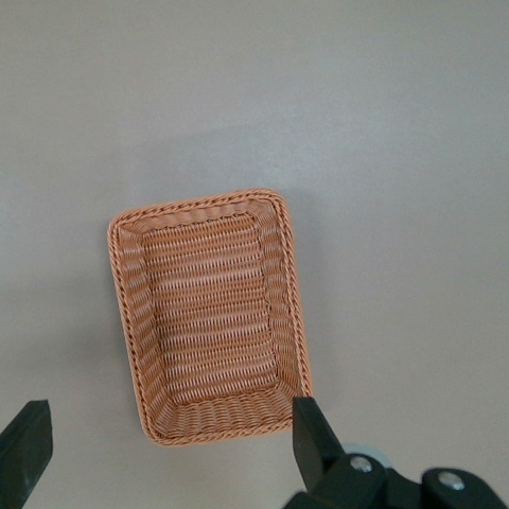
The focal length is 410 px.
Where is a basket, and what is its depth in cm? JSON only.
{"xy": [205, 269], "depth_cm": 60.6}
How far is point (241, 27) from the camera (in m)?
0.567
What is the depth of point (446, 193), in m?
0.585
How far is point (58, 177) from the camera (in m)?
0.599
